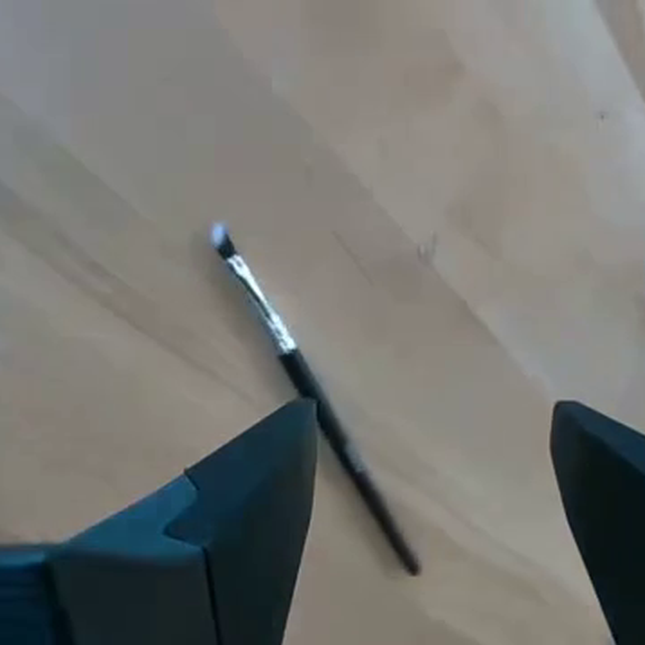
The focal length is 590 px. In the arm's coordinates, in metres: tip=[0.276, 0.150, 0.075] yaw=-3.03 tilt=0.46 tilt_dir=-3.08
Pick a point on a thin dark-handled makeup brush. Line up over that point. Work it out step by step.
Thin dark-handled makeup brush: pixel (292, 361)
Where the gripper would land: (314, 313)
Gap right in the picture: about -0.008 m
Gap up in the picture: about -0.013 m
Picture right, in the arm's axes = (cos(yaw), sin(yaw)) = (cos(-3.03), sin(-3.03)) = (-0.994, -0.111)
Picture up, in the arm's axes = (-sin(yaw), cos(yaw)) = (0.111, -0.994)
Move = gap right * picture right + gap up * picture up = -0.008 * (-0.994, -0.111) + (-0.013) * (0.111, -0.994) = (0.007, 0.014) m
Target = tip + move = (0.276, 0.150) + (0.007, 0.014) = (0.283, 0.164) m
Distance to move = sqrt(0.007^2 + 0.014^2) = 0.016 m
Lined up already (within 0.02 m)? 0.016 < 0.02, so yes
